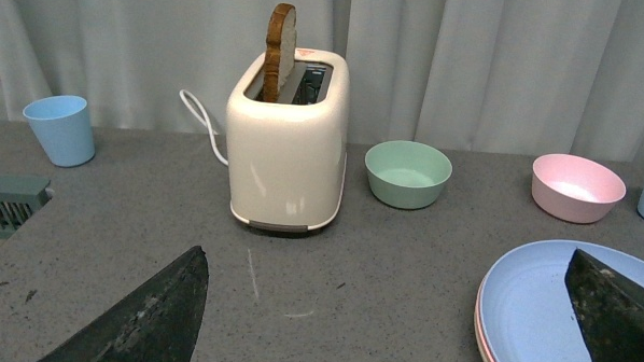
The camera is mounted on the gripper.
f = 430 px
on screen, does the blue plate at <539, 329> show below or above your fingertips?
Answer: In the frame, the blue plate at <539, 329> is below the fingertips.
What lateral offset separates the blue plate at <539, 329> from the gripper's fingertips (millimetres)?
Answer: Should be 179 millimetres to the right.
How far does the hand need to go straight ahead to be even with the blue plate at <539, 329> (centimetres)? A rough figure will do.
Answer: Something like 21 centimetres.
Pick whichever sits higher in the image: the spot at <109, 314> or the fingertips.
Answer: In the image, the fingertips appear higher than the spot at <109, 314>.
